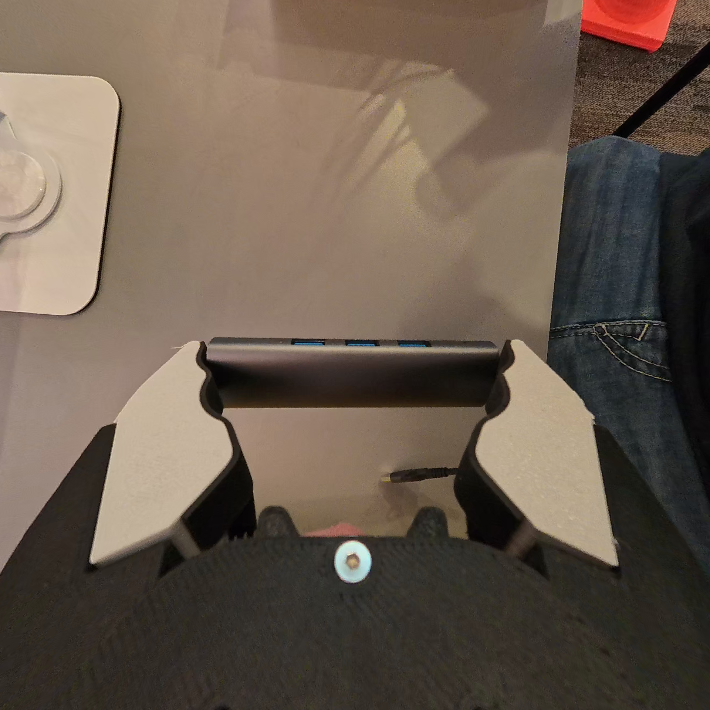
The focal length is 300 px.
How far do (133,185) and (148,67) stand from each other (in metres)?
0.116

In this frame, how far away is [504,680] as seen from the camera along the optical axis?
0.038 metres

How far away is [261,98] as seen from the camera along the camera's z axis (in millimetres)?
277

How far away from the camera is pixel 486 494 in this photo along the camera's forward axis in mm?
65

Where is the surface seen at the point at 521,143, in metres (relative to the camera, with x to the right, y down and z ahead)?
(0.148, -0.188, 0.265)

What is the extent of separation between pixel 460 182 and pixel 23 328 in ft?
1.375

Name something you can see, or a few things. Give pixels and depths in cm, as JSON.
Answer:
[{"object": "dark grey USB hub", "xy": [353, 380], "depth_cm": 11.4}, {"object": "grey table", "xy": [269, 230], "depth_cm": 27.0}]

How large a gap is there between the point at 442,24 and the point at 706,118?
4.428 ft

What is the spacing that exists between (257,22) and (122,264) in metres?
0.260

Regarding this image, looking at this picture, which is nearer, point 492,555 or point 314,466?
point 492,555

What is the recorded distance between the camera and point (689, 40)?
0.983m

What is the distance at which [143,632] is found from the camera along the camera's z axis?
0.042m

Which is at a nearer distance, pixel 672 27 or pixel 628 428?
pixel 628 428

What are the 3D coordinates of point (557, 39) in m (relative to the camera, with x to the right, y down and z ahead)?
(0.183, -0.284, 0.269)

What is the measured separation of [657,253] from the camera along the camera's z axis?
26.3 centimetres

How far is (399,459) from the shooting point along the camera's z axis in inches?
10.03

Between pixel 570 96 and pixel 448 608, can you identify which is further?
pixel 570 96

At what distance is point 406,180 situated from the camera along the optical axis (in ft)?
0.878
